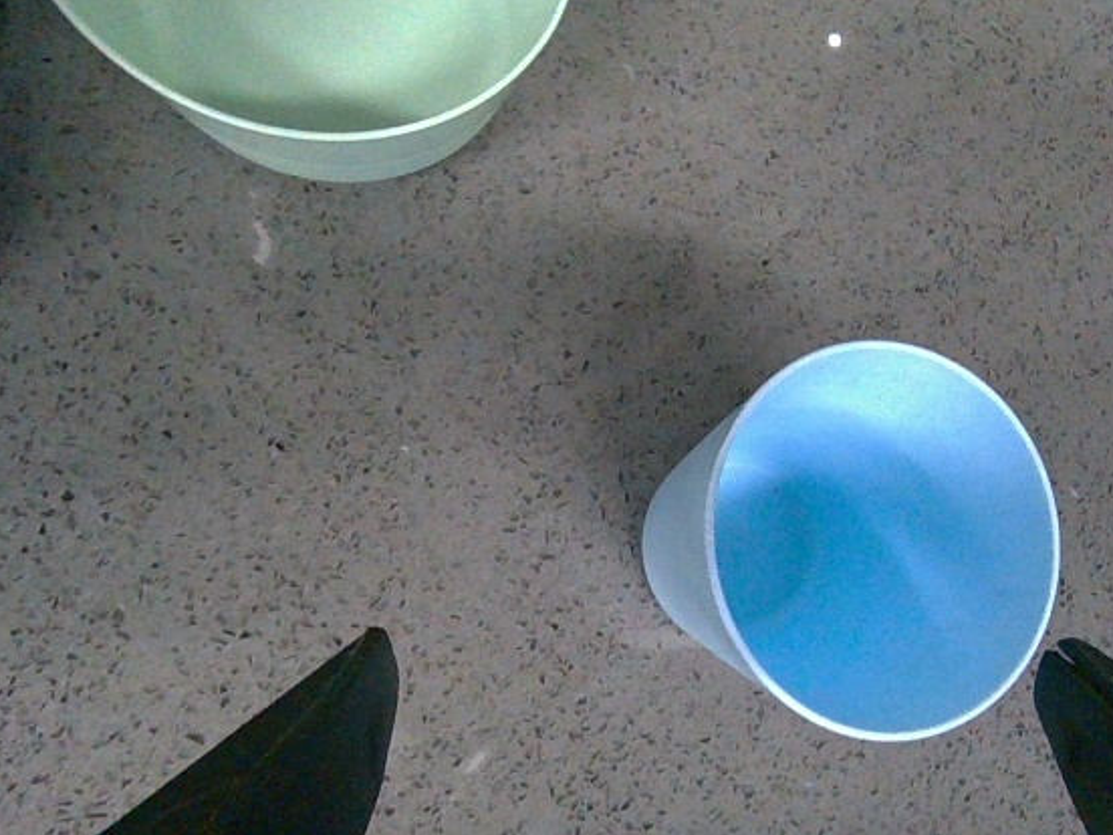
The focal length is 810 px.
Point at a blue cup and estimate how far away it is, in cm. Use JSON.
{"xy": [902, 593], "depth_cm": 19.4}
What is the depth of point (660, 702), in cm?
22.1
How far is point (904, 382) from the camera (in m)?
0.168
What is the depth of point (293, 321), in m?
0.207
